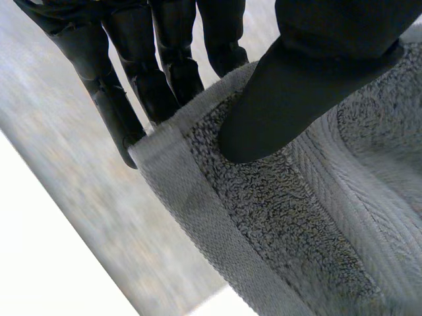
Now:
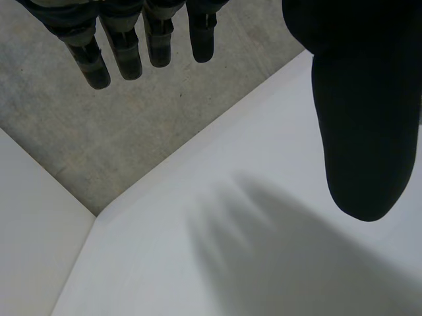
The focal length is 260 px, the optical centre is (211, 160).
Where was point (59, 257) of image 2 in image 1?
out of view
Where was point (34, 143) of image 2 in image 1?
[116, 266]
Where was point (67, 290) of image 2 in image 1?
out of view
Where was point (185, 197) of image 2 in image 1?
out of view
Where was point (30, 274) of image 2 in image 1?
out of view
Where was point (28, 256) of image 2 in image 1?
out of view
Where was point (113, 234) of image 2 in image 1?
out of view
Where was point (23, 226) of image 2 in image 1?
out of view
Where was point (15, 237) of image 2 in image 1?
out of view
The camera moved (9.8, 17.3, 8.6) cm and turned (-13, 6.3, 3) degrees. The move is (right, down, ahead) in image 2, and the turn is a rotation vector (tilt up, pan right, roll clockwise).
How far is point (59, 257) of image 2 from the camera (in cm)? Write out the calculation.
Same point in image 1: out of view, so can't triangulate
Depth ≈ 44.6 cm
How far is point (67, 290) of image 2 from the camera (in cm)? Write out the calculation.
Same point in image 1: out of view, so can't triangulate
Depth ≈ 40.3 cm
